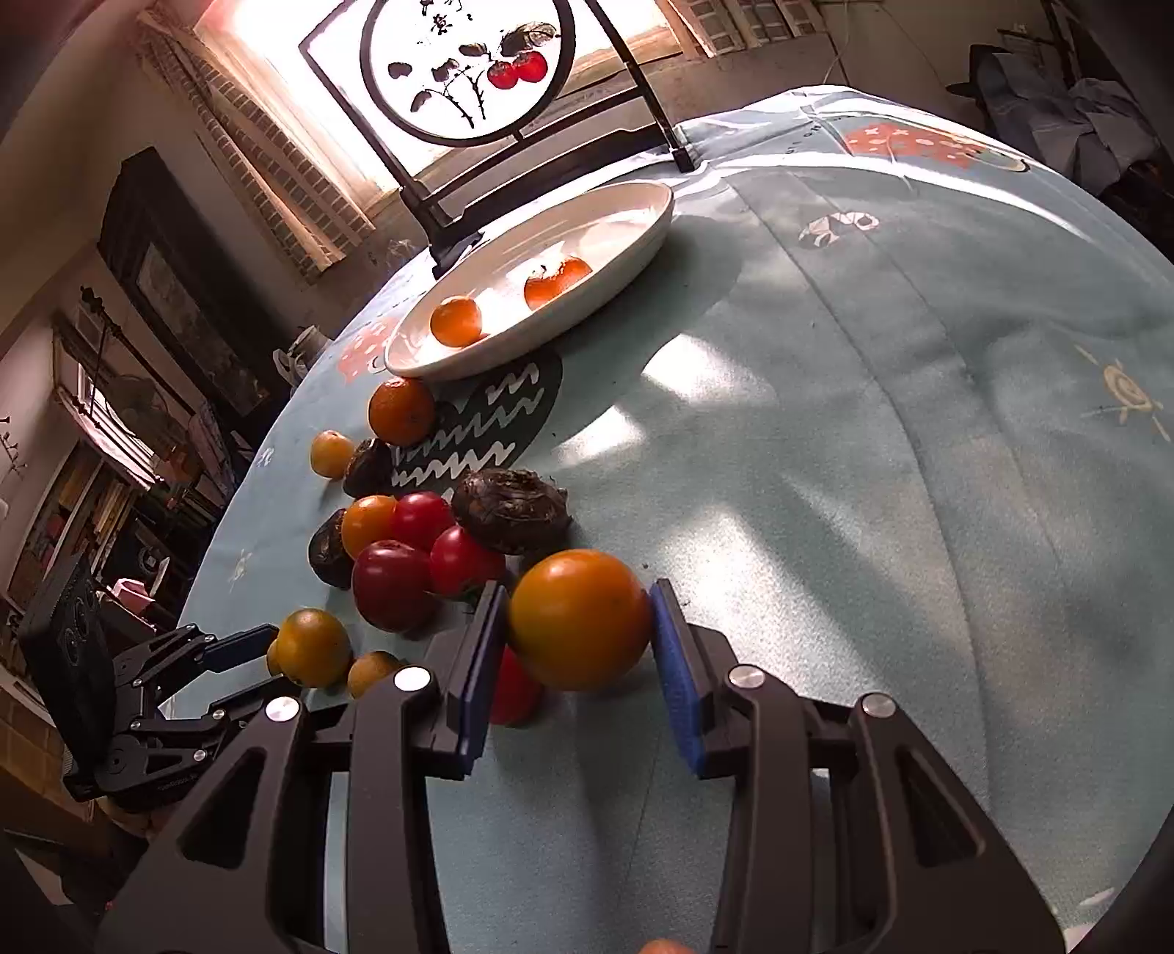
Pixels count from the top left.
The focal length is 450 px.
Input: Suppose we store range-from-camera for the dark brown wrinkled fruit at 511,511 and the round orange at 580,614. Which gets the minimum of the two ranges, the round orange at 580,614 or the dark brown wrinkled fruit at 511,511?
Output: the round orange
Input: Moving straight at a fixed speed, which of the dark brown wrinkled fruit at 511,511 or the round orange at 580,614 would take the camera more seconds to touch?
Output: the dark brown wrinkled fruit
